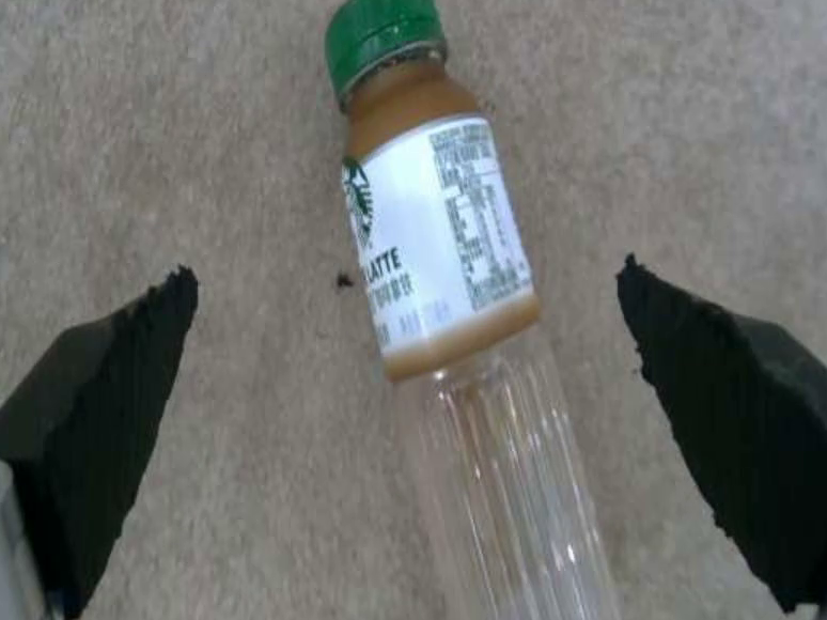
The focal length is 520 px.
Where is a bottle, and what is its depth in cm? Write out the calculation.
Position in the image: (433, 164)
Opposite edges: (376, 332), (533, 290)
Span in the image = √((533 − 376)² + (332 − 290)²) = 163 px
Real span ≈ 5.0 cm
Depth = focal length × real span ÷ span in the image = 520 × 5.0 ÷ 163 = 16.0 cm
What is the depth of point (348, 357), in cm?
20.8
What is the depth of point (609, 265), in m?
0.22
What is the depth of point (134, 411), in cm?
9.4
